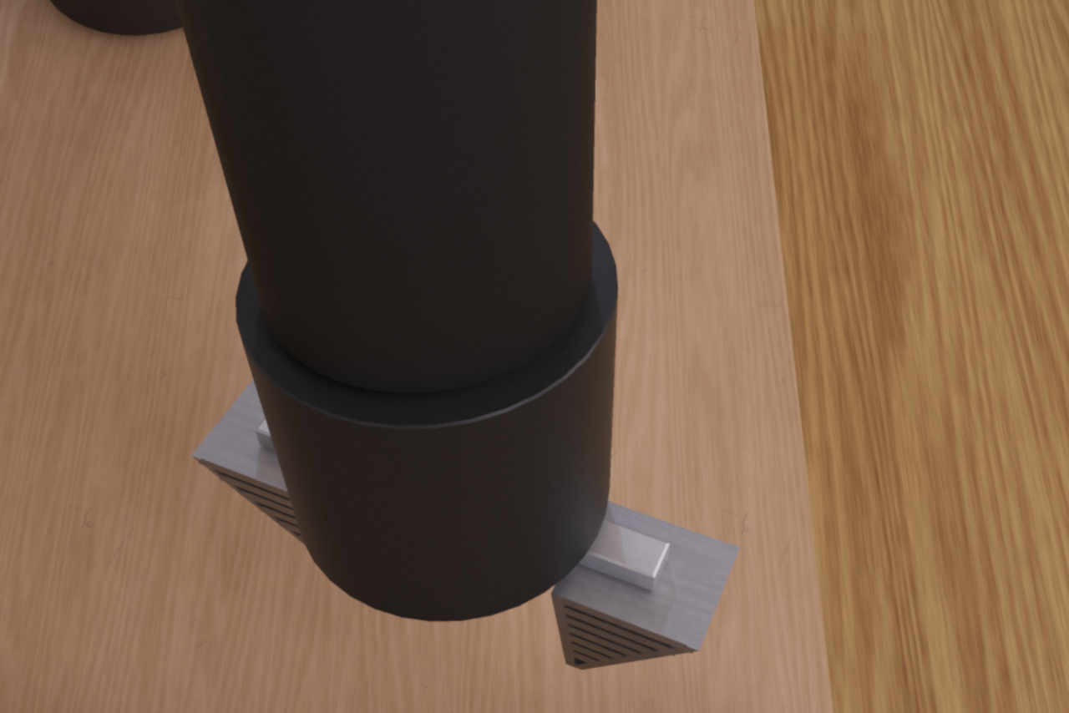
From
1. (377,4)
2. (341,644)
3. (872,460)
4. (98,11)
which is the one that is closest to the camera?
(377,4)

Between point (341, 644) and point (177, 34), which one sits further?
point (177, 34)

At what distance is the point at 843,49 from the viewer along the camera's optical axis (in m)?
1.509

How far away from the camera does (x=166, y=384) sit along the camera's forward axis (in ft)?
1.610

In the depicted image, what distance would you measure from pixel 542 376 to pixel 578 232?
25mm

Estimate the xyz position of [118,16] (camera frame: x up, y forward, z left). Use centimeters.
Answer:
(16.4, 55.8, 20.0)

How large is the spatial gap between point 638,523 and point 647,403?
24.3 centimetres

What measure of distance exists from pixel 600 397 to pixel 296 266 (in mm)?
63

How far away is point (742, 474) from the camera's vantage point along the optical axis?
479 millimetres

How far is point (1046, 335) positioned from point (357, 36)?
1334 mm

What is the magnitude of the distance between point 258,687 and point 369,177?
1.081 feet

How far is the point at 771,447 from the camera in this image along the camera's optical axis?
1.590 ft

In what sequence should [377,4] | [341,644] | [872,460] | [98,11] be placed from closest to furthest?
[377,4]
[341,644]
[98,11]
[872,460]

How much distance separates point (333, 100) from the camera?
145 mm

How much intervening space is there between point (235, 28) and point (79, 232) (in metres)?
0.417

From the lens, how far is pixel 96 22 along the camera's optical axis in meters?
0.565

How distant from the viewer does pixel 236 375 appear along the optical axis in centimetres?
49.4

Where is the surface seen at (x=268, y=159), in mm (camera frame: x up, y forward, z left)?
(26, 157, 36)

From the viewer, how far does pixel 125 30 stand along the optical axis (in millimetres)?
567

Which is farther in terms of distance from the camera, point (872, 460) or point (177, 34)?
point (872, 460)

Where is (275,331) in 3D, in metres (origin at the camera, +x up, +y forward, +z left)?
(0.004, 0.192, 0.043)

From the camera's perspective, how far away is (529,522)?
212mm

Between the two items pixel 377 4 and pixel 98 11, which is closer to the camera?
pixel 377 4
